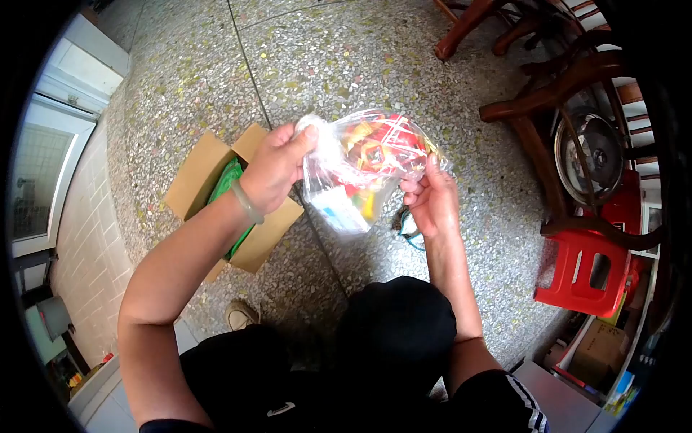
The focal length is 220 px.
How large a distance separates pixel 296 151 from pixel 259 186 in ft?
0.18

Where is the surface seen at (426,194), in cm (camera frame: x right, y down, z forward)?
(11.7, -3.3, 31.2)

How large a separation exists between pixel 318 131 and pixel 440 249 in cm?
22.3

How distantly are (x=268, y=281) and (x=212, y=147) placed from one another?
35.0cm

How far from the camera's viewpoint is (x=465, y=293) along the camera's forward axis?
0.921ft

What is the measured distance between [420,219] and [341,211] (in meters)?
0.11

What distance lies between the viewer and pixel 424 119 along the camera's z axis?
55.0 cm

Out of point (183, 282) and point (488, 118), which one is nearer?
point (183, 282)

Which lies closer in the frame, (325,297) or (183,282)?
(183,282)

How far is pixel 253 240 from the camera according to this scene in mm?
345

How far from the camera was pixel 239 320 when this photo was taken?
0.47 metres

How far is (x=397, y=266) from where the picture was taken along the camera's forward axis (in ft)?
1.85

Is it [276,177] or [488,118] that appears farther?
[488,118]

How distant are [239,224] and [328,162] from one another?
0.410 ft

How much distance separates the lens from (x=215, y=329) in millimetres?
508

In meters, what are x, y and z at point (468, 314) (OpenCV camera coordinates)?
(0.183, 0.148, 0.276)

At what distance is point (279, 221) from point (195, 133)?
38.9 cm

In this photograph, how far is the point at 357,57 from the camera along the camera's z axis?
1.684 feet

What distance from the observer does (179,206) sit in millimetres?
330

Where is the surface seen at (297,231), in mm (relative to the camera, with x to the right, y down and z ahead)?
(-122, 35, 526)

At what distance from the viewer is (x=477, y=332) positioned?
10.94 inches
